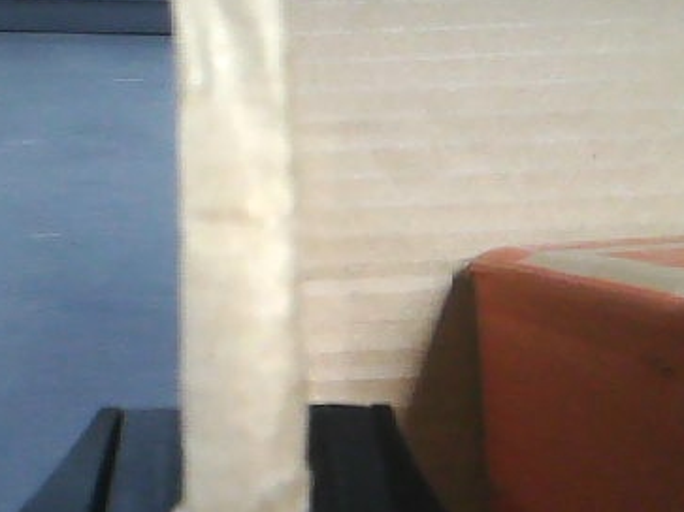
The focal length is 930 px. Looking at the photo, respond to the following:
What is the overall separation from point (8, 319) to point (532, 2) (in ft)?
1.375

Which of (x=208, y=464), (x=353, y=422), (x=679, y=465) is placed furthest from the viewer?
(x=679, y=465)

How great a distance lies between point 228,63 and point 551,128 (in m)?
0.192

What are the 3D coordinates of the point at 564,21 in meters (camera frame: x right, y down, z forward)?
(0.059, -0.063, 0.254)

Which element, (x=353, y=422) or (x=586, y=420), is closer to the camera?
(x=353, y=422)

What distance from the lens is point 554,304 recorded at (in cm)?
18.3

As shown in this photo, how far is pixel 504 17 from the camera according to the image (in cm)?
25.0

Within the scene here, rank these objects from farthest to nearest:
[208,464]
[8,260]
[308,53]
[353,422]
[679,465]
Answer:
1. [8,260]
2. [308,53]
3. [679,465]
4. [353,422]
5. [208,464]

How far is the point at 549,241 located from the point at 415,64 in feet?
0.189

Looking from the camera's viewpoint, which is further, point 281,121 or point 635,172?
point 635,172

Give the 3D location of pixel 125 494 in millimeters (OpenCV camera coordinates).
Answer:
(-21, 23, 90)

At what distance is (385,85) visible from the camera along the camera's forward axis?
0.790 ft

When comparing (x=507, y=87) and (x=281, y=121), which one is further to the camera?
(x=507, y=87)

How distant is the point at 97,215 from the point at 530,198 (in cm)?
43.6

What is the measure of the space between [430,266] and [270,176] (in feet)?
0.564

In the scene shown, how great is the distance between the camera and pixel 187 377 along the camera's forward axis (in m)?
0.076

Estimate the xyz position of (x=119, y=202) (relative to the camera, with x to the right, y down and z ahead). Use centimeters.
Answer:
(-15.6, -3.7, 63.8)

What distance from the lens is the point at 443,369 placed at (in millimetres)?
243

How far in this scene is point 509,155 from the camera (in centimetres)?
25.0

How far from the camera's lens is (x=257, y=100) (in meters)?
0.074

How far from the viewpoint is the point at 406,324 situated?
0.795 feet

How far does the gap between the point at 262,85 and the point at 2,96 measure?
666mm

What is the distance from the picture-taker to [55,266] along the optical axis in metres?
0.596
